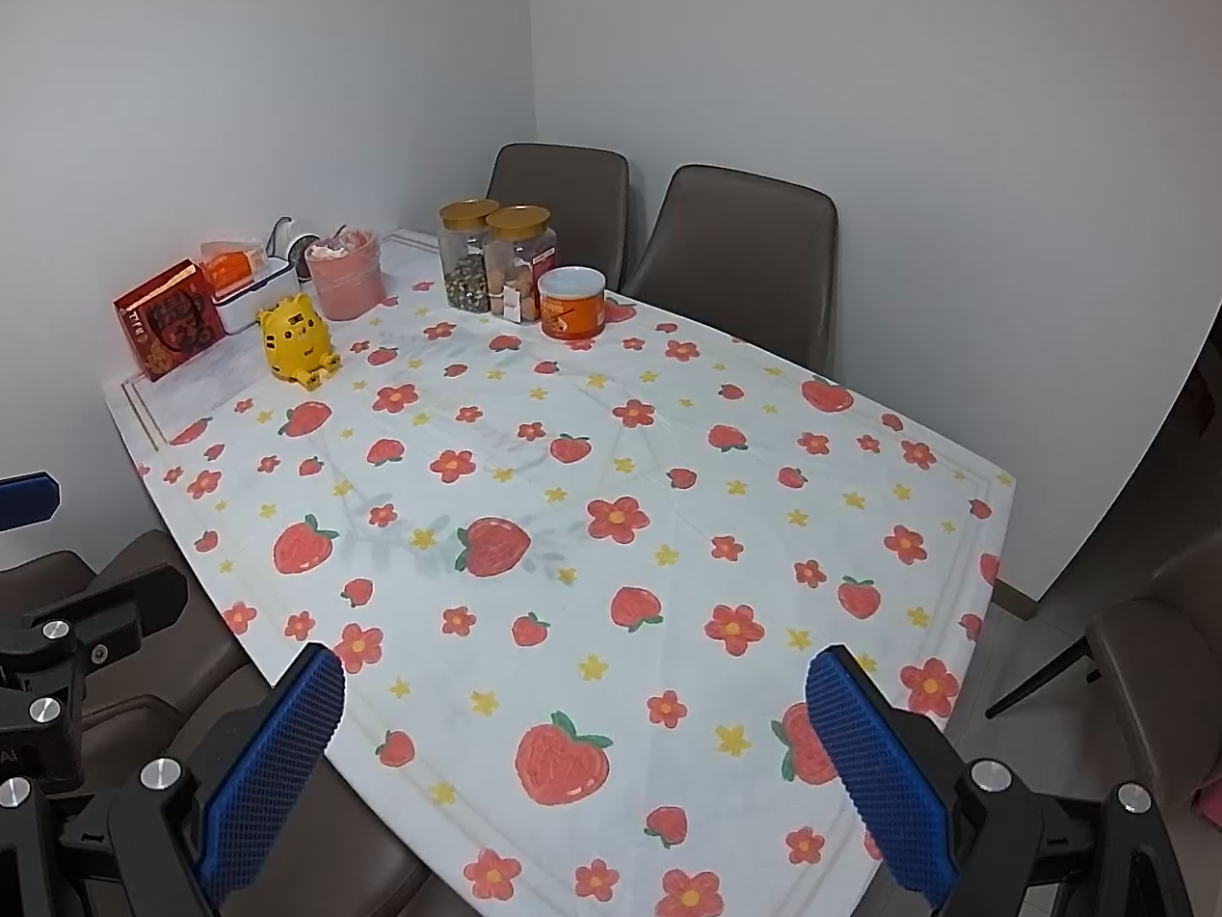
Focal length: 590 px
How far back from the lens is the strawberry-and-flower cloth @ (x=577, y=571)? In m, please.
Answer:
It's 0.590 m away.
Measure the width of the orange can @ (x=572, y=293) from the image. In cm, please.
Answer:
My estimate is 9.2 cm.
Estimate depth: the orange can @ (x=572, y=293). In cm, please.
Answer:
I'd estimate 83.4 cm.
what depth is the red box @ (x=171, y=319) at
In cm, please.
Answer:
Somewhere near 86.1 cm.
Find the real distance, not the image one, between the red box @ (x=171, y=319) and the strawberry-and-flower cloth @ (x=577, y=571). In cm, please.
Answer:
I'd say 87.2 cm.
